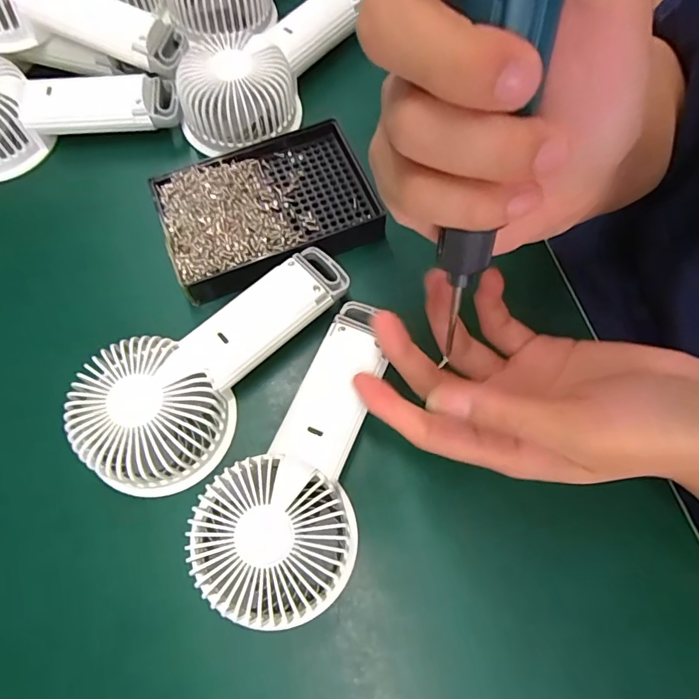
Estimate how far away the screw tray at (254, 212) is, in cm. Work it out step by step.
Endpoints: (165, 245), (364, 173)
Actual size ≈ 14.6 cm
Size in the image = √((364 - 165)² + (245 - 173)²) = 212 px
Focal length ≈ 460 px
Depth = focal length · actual size / size in the image = 460 · 14.6 / 212 = 31.7 cm
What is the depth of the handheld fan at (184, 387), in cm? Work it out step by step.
Endpoints: (94, 473), (319, 248)
Actual size ≈ 18.9 cm
Size in the image = √((319 - 94)² + (473 - 248)²) = 318 px
Depth = focal length · actual size / size in the image = 460 · 18.9 / 318 = 27.3 cm
